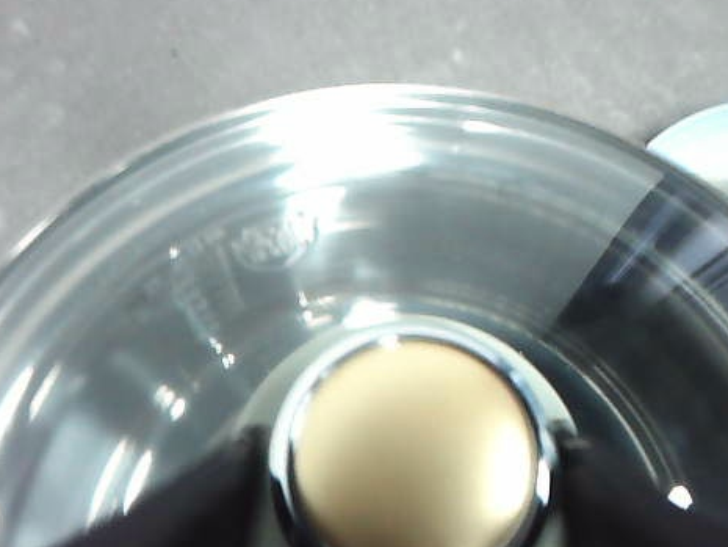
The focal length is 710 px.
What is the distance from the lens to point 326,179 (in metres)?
0.210

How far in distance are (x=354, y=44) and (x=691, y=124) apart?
0.186 metres

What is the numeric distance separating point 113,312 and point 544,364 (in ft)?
0.418

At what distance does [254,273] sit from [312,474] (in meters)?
0.114

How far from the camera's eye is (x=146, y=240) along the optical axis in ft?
0.655

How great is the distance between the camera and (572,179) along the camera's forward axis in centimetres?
20.2

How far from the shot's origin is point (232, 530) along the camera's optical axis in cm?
10.9

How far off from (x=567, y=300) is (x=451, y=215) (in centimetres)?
4.3

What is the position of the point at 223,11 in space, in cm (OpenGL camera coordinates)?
(-8.0, 14.9, -42.0)

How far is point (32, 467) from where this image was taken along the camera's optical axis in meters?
0.194

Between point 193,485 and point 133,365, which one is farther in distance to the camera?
point 133,365

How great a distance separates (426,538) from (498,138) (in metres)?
0.131

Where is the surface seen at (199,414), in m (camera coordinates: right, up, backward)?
(-0.052, -0.044, -0.226)

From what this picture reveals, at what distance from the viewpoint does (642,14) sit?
413 millimetres

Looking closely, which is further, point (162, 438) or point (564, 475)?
point (162, 438)

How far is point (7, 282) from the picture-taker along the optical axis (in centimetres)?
18.9

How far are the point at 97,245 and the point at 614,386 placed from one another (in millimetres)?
152

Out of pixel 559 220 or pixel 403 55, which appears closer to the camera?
pixel 559 220

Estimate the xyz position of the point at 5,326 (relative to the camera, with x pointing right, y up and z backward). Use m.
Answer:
(-0.091, -0.014, -0.187)

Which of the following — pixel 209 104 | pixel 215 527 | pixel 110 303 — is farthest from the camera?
pixel 209 104

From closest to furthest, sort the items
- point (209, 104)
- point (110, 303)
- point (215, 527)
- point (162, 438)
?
1. point (215, 527)
2. point (110, 303)
3. point (162, 438)
4. point (209, 104)

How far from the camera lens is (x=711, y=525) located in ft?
0.289

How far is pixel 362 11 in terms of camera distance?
418mm
